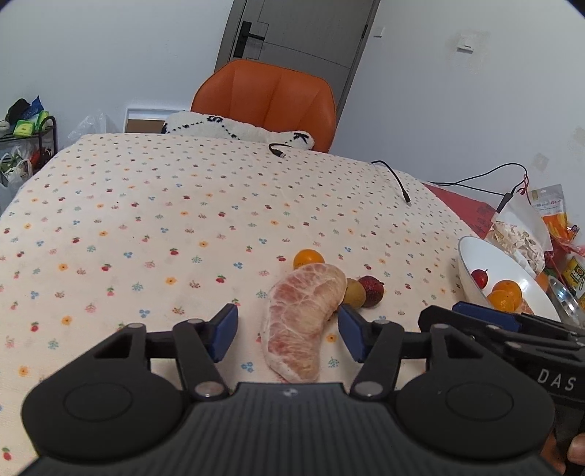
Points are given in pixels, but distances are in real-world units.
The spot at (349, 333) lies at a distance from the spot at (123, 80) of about 1707 mm.
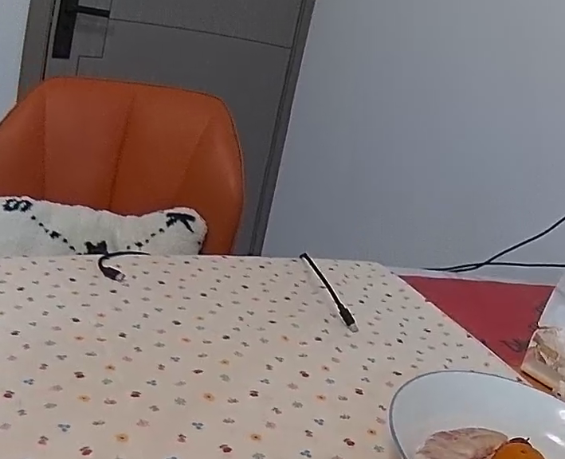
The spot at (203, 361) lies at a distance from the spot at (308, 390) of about 85 mm.
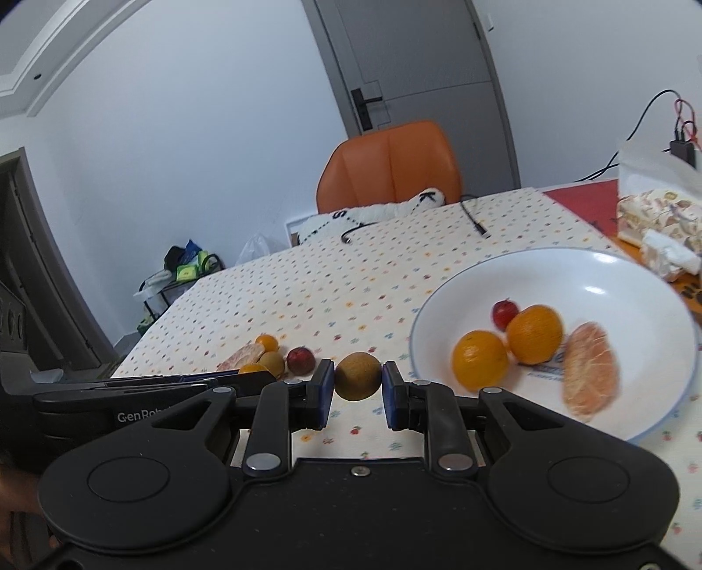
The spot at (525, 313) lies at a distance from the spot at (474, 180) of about 1695 mm.
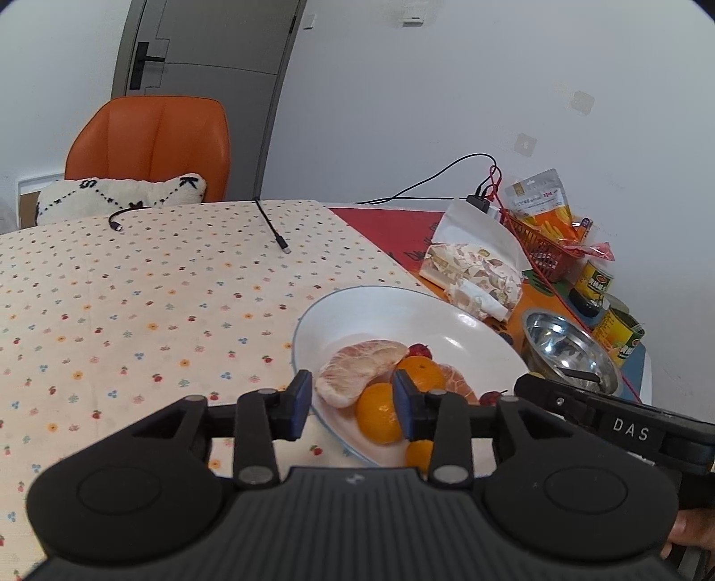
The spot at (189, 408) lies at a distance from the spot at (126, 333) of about 197 mm.
